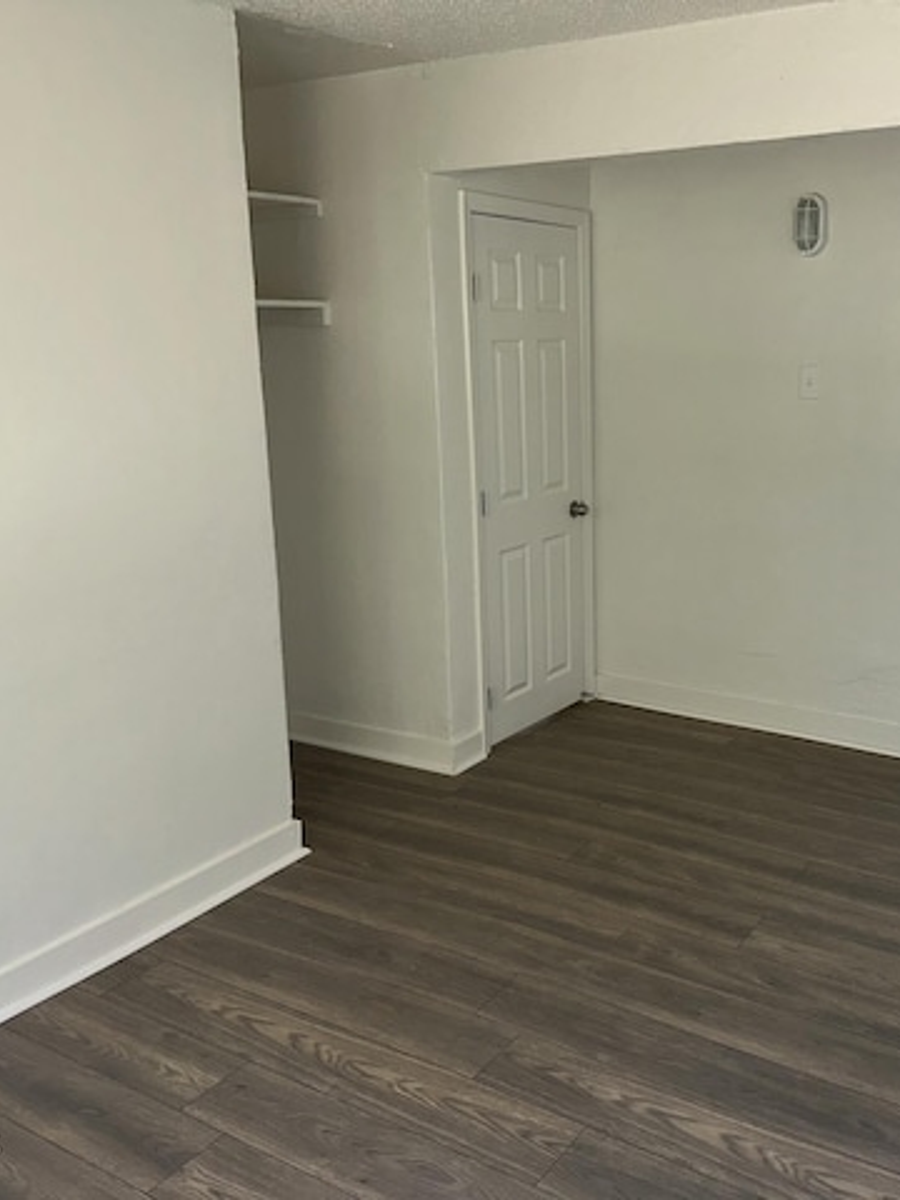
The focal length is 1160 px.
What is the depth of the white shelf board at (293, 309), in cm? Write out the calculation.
Edges: (255, 310), (331, 312)
Physical size ~ 25.6 cm
Size in the image = sqrt((331 - 255)**2 + (312 - 310)**2) = 76 px
Depth = focal length * physical size / size in the image = 1160 * 25.6 / 76 = 390.7 cm
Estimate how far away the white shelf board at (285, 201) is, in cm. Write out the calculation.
Edges: (246, 194), (324, 208)
Physical size ~ 26.3 cm
Size in the image = sqrt((324 - 246)**2 + (208 - 194)**2) = 79 px
Depth = focal length * physical size / size in the image = 1160 * 26.3 / 79 = 386.2 cm
